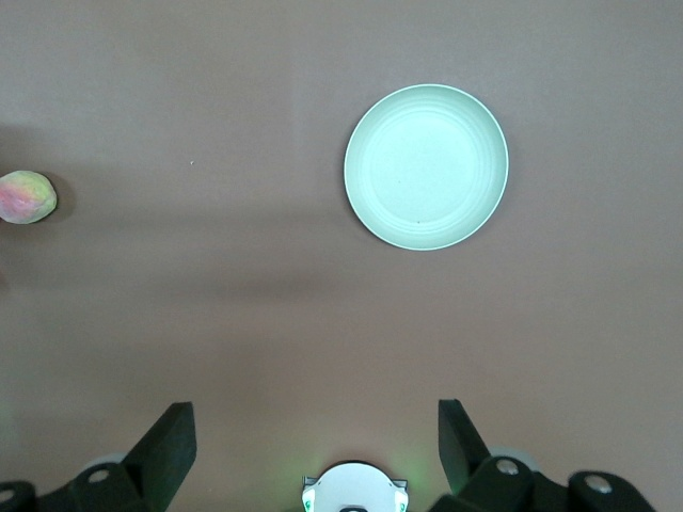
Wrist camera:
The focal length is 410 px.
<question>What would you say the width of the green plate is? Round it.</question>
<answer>Approximately 0.23 meters.</answer>
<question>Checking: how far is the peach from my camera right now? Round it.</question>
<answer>Approximately 0.58 meters.</answer>
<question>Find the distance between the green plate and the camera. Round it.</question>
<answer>Approximately 0.58 meters.</answer>
